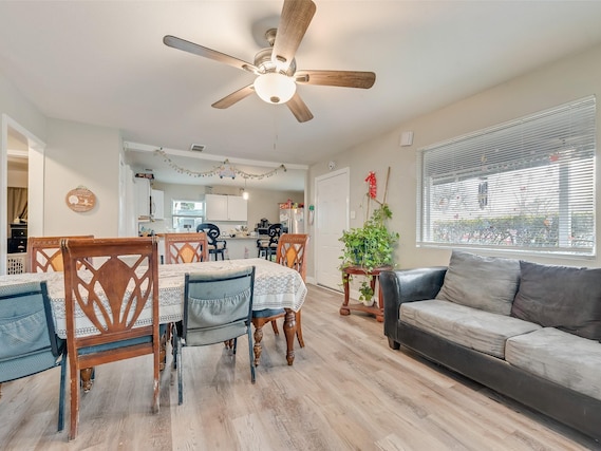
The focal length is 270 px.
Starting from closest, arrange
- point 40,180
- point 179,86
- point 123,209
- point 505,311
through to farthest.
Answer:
point 505,311
point 179,86
point 40,180
point 123,209

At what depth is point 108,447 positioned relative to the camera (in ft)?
4.51

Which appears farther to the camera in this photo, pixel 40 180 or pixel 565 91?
pixel 40 180

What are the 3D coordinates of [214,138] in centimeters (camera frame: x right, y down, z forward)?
(-125, -126, 396)

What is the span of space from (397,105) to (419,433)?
2832 mm

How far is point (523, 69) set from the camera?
2235mm

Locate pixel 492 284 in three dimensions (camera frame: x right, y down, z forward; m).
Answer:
(1.57, 0.48, 2.20)

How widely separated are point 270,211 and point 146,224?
144 inches

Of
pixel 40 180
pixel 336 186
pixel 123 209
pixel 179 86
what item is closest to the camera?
pixel 179 86

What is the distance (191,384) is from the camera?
194 centimetres

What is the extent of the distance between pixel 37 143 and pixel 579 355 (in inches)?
195

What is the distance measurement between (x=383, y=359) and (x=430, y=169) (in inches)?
85.0

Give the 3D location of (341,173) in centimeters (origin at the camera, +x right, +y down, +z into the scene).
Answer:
(71, -89, 464)

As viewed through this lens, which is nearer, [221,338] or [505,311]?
[221,338]

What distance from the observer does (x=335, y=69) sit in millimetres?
2249

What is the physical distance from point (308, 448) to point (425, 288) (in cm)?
172

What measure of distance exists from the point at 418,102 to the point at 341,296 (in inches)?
117

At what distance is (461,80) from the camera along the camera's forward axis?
7.90 feet

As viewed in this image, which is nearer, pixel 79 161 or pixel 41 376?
pixel 41 376

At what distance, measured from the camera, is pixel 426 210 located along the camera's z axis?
126 inches

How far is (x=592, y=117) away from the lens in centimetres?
198

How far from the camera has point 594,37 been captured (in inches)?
73.1

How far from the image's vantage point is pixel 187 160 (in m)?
5.07
